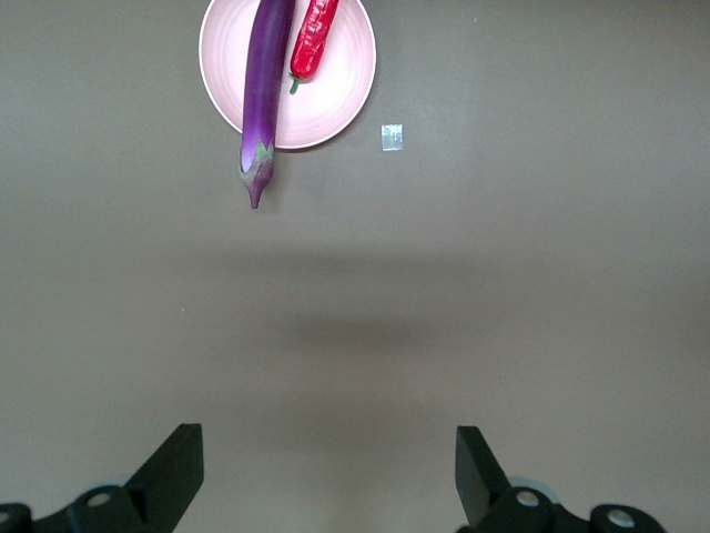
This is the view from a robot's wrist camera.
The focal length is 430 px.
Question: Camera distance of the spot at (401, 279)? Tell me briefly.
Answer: Roughly 54.9 centimetres.

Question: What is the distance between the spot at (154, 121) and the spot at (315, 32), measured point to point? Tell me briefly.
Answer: About 22.0 centimetres, straight-line.

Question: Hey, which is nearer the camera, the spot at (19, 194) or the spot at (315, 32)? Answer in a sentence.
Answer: The spot at (315, 32) sits closer.

